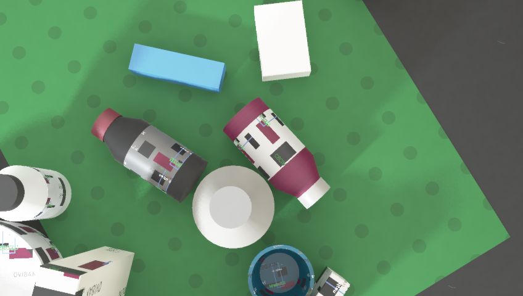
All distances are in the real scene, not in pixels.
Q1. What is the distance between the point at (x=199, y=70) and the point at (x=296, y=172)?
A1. 13.6 cm

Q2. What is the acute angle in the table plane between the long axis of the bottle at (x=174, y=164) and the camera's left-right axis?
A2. 33 degrees

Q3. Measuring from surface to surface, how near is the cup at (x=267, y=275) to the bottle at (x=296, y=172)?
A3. 3.7 cm

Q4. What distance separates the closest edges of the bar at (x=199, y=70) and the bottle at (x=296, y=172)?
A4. 3.3 cm

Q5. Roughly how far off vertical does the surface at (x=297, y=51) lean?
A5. 90 degrees

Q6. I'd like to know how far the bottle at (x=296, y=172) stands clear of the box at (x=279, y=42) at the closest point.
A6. 2.1 cm

